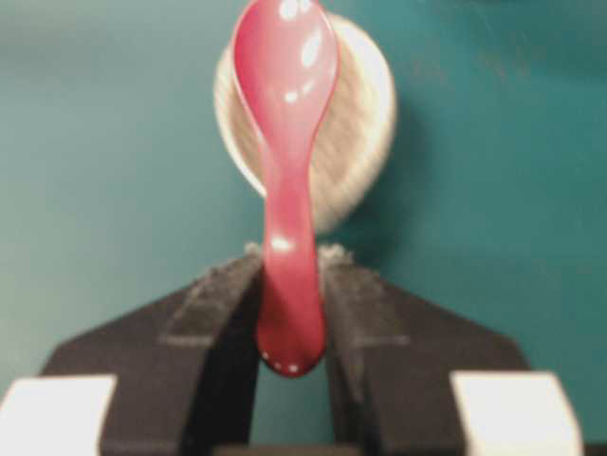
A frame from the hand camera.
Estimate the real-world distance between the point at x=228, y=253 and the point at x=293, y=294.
6.5 cm.
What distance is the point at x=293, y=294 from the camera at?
15.1 cm.
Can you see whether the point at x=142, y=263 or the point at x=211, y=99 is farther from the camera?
The point at x=211, y=99.
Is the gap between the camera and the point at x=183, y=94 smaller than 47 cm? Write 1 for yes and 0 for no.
1
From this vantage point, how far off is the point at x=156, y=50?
27.3 cm.
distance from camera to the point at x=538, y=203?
21.3 cm.
